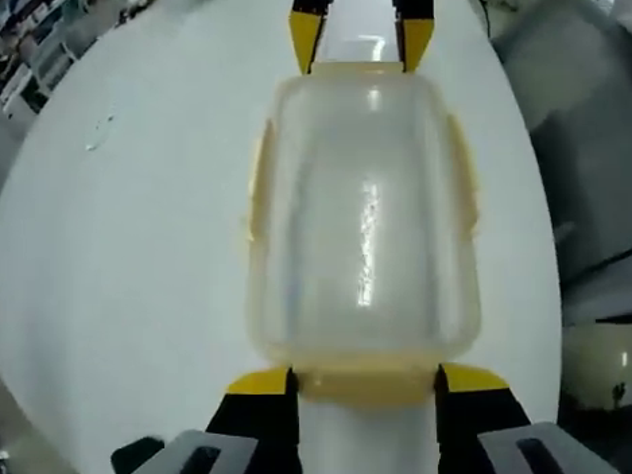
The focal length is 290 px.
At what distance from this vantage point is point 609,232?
0.15 metres

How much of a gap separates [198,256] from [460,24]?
0.51 m

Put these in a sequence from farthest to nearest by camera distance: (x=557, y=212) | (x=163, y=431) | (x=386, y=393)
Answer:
1. (x=557, y=212)
2. (x=163, y=431)
3. (x=386, y=393)

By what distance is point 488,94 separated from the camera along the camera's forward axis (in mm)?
270

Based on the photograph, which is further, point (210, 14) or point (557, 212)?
point (210, 14)

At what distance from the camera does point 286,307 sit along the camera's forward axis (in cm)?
18.5

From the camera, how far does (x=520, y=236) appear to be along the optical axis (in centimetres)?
20.6

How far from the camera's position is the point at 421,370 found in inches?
4.07

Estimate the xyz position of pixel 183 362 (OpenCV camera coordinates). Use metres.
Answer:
(-0.116, 0.104, 0.208)

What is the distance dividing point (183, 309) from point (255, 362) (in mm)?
79

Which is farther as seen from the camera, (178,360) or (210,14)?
(210,14)

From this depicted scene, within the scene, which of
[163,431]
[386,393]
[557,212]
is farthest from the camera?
[557,212]

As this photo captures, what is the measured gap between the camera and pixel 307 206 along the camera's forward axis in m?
0.20

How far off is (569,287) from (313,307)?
9.18 inches

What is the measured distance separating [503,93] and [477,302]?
270 mm

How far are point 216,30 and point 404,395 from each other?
0.58 metres

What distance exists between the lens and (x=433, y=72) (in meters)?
0.29

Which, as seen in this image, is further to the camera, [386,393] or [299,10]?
[299,10]

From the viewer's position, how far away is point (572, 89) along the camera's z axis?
206 millimetres

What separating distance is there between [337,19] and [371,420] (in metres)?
0.52

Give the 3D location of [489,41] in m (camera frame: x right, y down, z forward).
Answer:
(0.268, -0.327, 0.321)

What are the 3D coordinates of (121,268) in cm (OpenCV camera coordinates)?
(-20.6, 3.3, 24.8)

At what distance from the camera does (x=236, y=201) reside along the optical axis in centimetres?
25.3
